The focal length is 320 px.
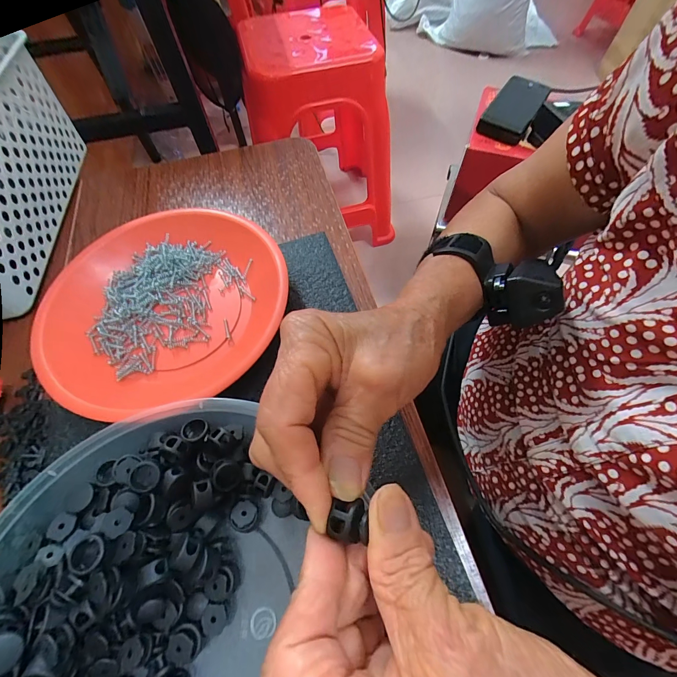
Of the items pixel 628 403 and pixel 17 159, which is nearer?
pixel 628 403

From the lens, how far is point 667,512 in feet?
0.557

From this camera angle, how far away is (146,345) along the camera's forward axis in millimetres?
259

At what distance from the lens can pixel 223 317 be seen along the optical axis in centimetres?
27.3

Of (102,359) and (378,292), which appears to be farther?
(378,292)

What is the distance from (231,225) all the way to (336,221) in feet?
0.352

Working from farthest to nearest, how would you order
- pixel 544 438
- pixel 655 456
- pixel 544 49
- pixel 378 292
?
pixel 544 49 → pixel 378 292 → pixel 544 438 → pixel 655 456

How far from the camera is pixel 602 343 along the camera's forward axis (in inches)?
7.88

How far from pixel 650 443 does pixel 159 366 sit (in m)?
0.321

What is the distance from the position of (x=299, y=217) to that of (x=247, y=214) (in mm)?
62

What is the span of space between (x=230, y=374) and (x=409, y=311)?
0.444ft

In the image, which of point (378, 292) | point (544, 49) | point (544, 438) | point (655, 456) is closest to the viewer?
point (655, 456)

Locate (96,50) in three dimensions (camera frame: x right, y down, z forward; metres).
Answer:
(-0.342, -0.406, 0.452)

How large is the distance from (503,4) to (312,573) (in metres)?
1.786

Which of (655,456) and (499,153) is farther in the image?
(499,153)

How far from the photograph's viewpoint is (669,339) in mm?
171

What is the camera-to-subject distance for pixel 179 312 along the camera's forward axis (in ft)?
0.891

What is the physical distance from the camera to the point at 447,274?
201mm

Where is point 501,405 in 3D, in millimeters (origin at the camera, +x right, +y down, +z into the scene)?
(143, 58, 280)

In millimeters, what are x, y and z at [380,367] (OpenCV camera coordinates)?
(17, 12, 132)

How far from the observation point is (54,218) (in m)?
0.334

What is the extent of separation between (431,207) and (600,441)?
39.29 inches

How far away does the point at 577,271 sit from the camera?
0.726 feet
